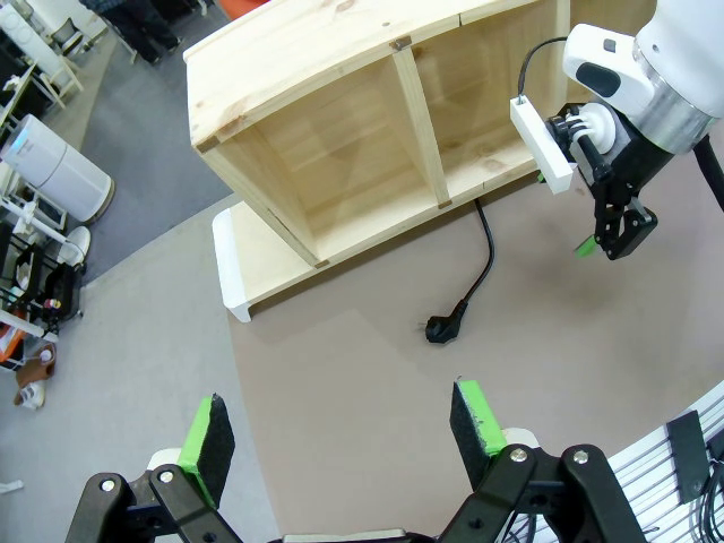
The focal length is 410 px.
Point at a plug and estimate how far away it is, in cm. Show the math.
Pixel: (441, 328)
Edge pixels: (426, 336), (463, 316)
Span in the image = sqrt((463 - 426)^2 + (336 - 316)^2) = 42 px
Actual span: about 5.7 cm
Distance from the camera = focal length * actual span / span in the image = 410 * 5.7 / 42 = 55.6 cm
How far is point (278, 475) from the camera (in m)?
0.540
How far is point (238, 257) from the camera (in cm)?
64.3
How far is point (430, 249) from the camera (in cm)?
60.3
